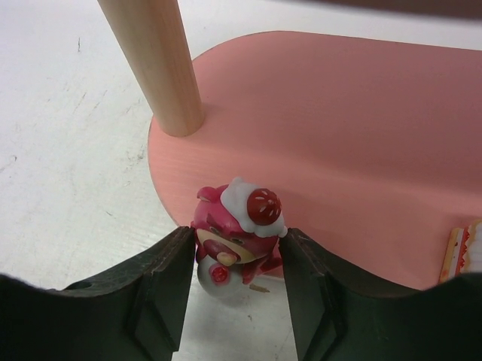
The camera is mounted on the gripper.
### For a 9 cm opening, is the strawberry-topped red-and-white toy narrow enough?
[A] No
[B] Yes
[B] Yes

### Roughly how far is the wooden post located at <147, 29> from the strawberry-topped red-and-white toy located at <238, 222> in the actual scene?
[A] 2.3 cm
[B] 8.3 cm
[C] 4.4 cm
[B] 8.3 cm

